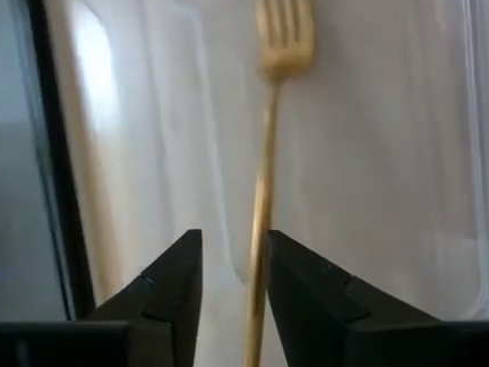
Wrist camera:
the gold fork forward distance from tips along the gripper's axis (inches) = 3.4
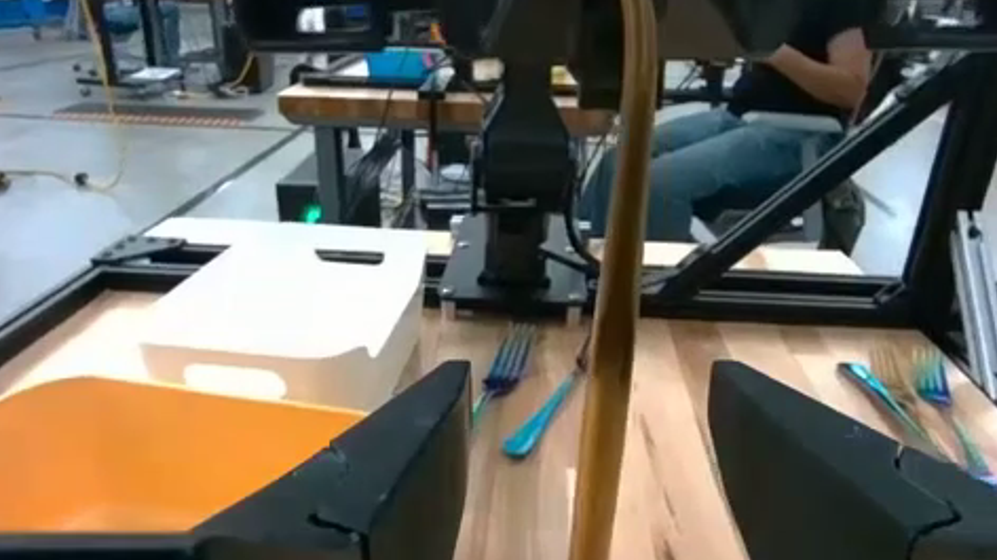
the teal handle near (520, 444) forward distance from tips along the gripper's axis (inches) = 10.8
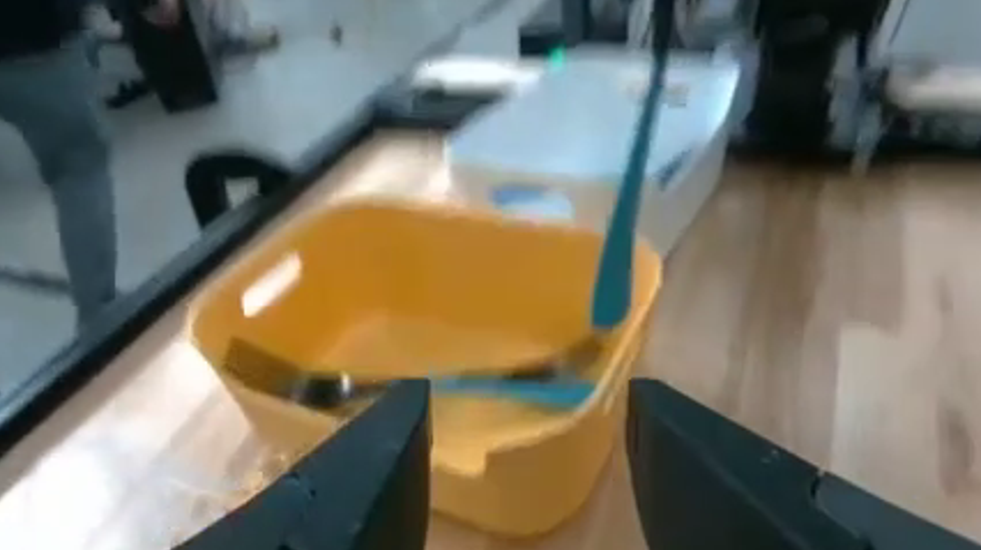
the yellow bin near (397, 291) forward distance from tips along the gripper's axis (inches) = 12.7
